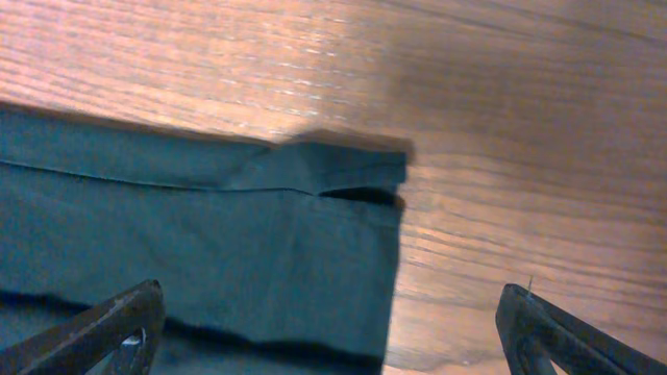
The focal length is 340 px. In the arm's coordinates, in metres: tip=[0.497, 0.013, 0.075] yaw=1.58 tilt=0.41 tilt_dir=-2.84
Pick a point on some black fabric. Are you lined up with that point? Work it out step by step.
Black fabric: pixel (255, 224)
Spot straight below the gripper: (350, 247)
Offset right in the image ≈ -0.051 m
Offset up in the image ≈ 0.010 m
Image right, in the arm's axes = (cos(yaw), sin(yaw)) = (cos(1.58), sin(1.58)) = (-0.009, 1.000)
Image up, in the arm's axes = (-sin(yaw), cos(yaw)) = (-1.000, -0.009)
Move = offset right × image right + offset up × image up = -0.051 × (-0.009, 1.000) + 0.010 × (-1.000, -0.009) = (-0.010, -0.051) m
Goal = tip + move = (0.497, 0.013) + (-0.010, -0.051) = (0.487, -0.038) m
Distance to move = √((-0.010)² + (-0.051)²) = 0.052 m
Lined up (within 0.02 m)? 0.052 ≥ 0.02, so no
